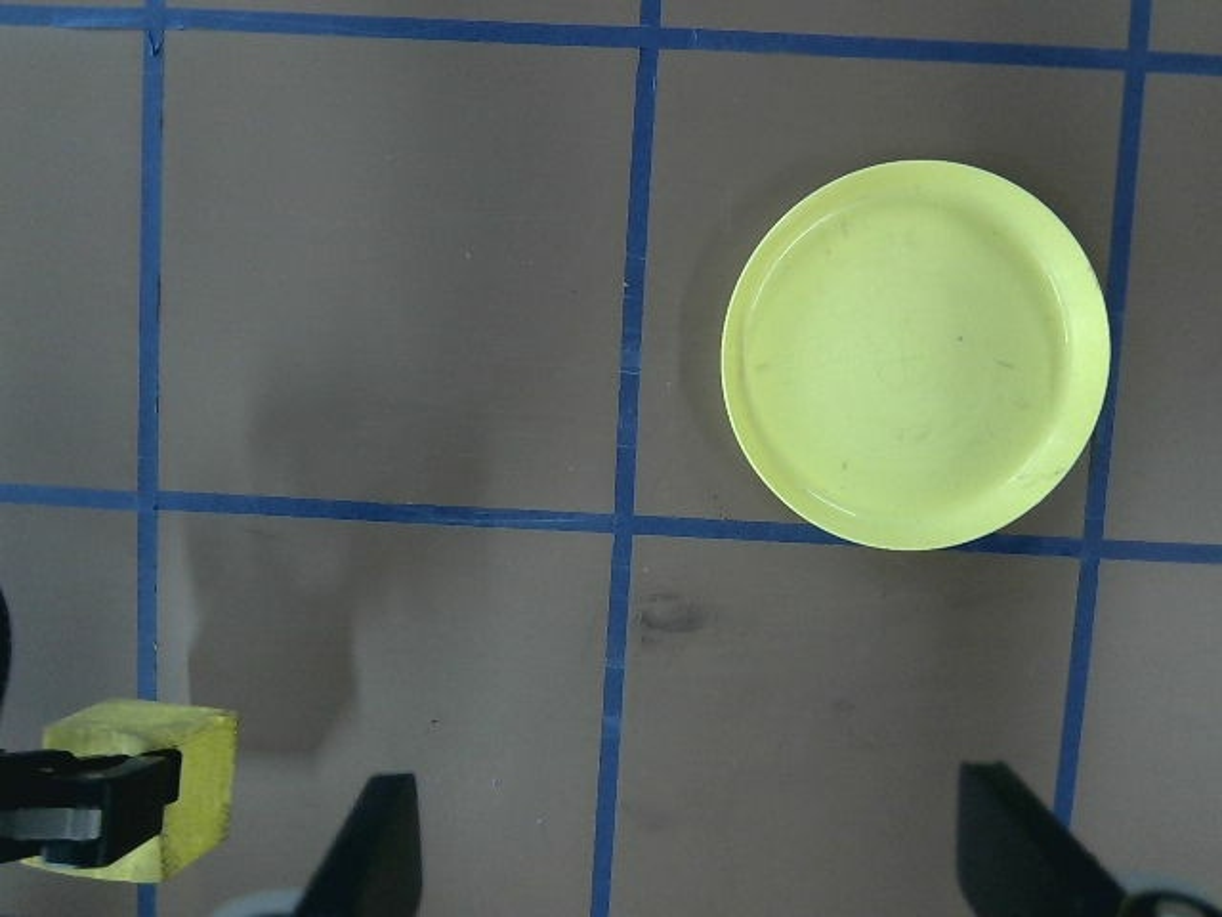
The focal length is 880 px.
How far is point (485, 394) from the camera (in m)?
0.444
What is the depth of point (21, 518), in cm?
45.4
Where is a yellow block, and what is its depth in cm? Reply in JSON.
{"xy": [111, 726], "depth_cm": 33.8}
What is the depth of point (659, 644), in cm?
45.6
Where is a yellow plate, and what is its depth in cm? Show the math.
Position in the image: (913, 342)
Edges: (722, 354), (1108, 354)
Size in pixels = 1108 - 722 = 386 px
True size ≈ 18.5 cm
Depth = focal length · true size / size in pixels = 880 · 18.5 / 386 = 42.2 cm
